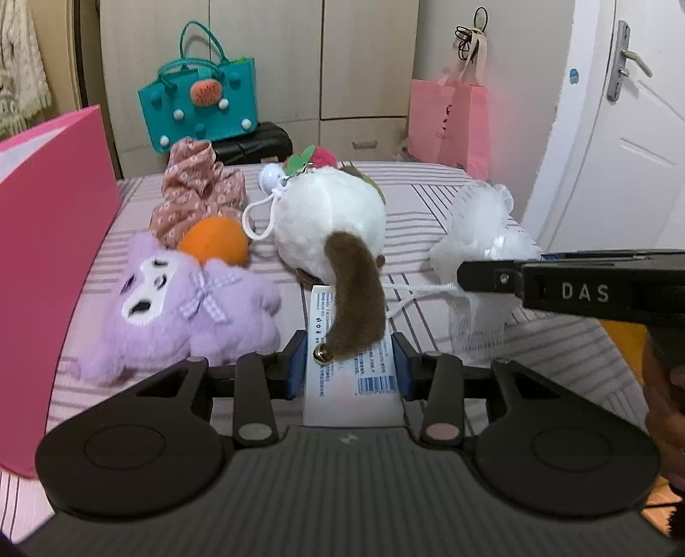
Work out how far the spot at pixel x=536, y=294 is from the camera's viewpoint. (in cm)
The spot at pixel x=536, y=294 sits about 11.1 centimeters away.
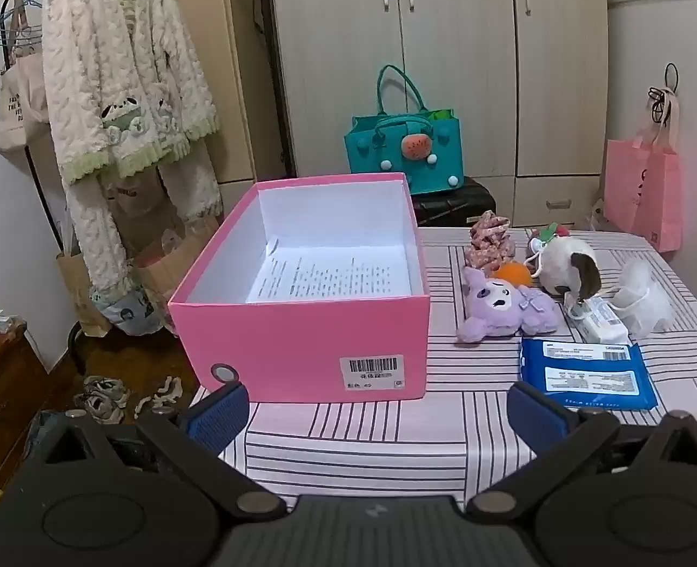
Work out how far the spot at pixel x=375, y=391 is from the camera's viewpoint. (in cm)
The spot at pixel x=375, y=391 sits about 32.5 centimeters away.
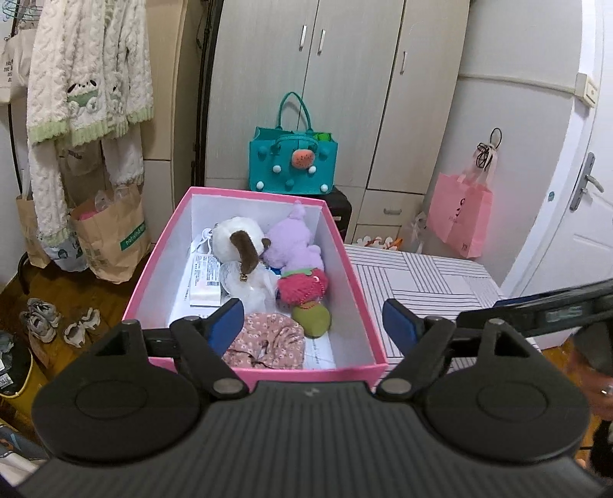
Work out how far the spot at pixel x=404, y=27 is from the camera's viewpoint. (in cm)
The spot at pixel x=404, y=27 sits about 89.2 centimeters away.
